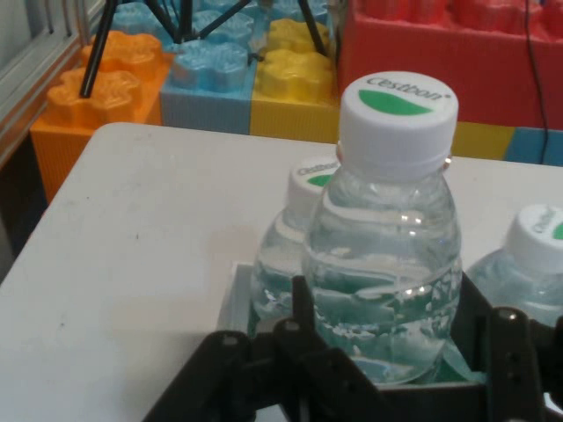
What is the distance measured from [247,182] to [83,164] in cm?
17.3

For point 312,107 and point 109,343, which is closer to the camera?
point 109,343

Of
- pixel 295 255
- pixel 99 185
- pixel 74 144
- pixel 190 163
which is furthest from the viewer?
pixel 74 144

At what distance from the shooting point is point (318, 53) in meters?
0.973

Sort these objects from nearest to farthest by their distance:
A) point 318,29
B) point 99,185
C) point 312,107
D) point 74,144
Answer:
point 99,185, point 74,144, point 312,107, point 318,29

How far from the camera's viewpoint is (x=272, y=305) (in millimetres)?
296

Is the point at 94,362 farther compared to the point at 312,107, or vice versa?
the point at 312,107

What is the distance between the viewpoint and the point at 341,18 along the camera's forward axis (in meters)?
0.936

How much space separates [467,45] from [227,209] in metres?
0.521

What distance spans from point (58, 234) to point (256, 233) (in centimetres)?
17.8

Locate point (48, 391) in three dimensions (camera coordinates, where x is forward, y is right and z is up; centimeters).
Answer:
(36.5, -15.9, -12.4)

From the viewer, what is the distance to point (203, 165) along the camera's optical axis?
58.1 centimetres

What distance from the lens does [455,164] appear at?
628mm

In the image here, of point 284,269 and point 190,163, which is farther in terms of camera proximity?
point 190,163

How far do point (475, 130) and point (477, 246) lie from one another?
1.511 ft

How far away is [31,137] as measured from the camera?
789mm

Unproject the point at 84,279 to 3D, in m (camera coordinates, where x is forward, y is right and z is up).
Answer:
(0.444, -0.164, -0.057)

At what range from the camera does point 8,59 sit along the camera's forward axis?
0.823m

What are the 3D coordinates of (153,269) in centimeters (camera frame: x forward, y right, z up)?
(45.8, -11.1, -5.1)

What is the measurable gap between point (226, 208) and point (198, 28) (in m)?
0.579

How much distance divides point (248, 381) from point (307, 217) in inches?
5.75

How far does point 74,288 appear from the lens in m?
0.435

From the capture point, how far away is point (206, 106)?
35.58 inches
